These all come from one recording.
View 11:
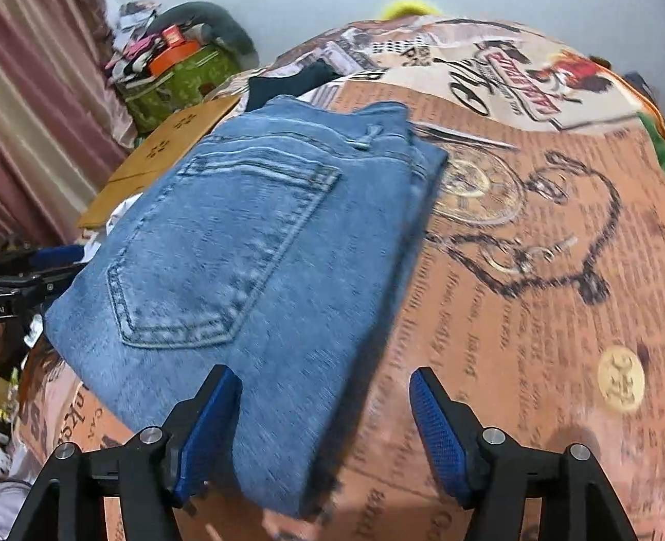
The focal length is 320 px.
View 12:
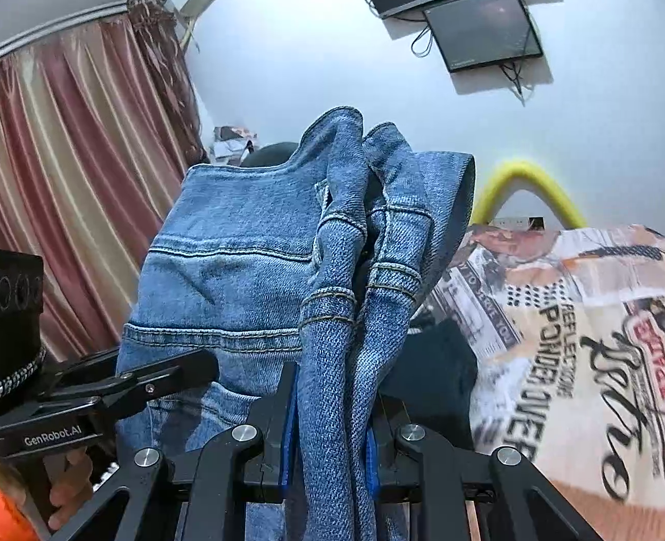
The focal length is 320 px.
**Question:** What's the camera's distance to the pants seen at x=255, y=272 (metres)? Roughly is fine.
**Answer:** Around 0.15m

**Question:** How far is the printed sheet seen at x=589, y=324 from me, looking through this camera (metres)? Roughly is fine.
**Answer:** Around 0.38m

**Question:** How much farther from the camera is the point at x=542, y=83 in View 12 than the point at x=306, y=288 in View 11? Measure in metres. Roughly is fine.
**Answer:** 0.74m

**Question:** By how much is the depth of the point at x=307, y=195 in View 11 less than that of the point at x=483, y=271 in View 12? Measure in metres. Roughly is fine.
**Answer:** 0.41m

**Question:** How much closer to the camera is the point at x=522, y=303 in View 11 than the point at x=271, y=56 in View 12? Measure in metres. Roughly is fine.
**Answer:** 1.25m

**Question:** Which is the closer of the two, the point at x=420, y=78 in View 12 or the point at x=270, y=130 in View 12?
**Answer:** The point at x=420, y=78 in View 12

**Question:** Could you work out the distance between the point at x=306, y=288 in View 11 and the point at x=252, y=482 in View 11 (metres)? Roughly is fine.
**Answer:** Around 0.08m

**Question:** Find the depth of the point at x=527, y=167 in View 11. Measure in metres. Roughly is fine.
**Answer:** Around 0.27m

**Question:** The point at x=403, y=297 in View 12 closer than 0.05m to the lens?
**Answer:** No

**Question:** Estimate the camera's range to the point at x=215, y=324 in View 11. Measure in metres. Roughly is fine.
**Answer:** Around 0.13m

